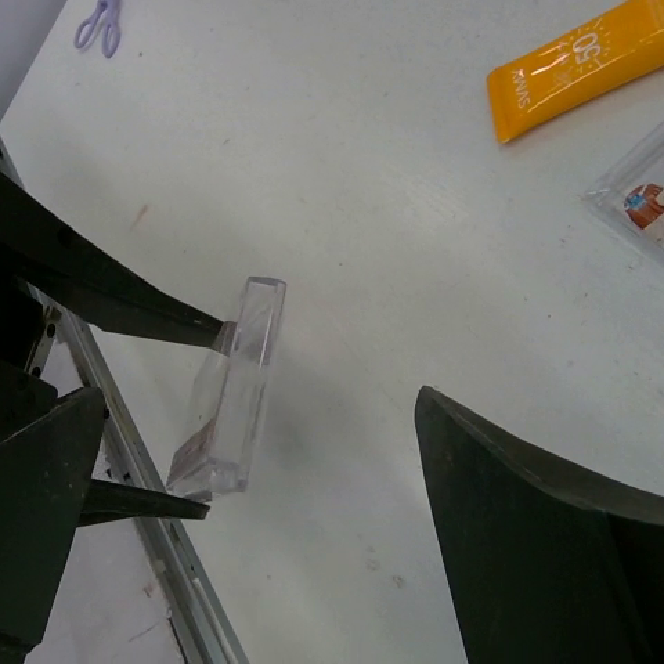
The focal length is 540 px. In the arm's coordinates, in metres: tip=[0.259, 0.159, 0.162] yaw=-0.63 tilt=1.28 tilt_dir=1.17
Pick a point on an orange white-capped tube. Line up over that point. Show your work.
Orange white-capped tube: pixel (643, 35)
Going straight down, the gripper lands at: (454, 453)
Offset right in the image ~ 0.109 m
Offset up in the image ~ 0.168 m
Image right, in the arm's axes = (cos(yaw), sin(yaw)) = (cos(-0.63), sin(-0.63)) = (0.808, -0.589)
Image up, in the arm's axes = (-sin(yaw), cos(yaw)) = (0.589, 0.808)
Move = offset right * image right + offset up * image up = 0.109 * (0.808, -0.589) + 0.168 * (0.589, 0.808) = (0.187, 0.072) m
New position = tip + move = (0.259, 0.159) + (0.187, 0.072) = (0.446, 0.231) m
Length of the move = sqrt(0.187**2 + 0.072**2) = 0.200 m
Already lined up (within 0.02 m)? 0.200 >= 0.02, so no
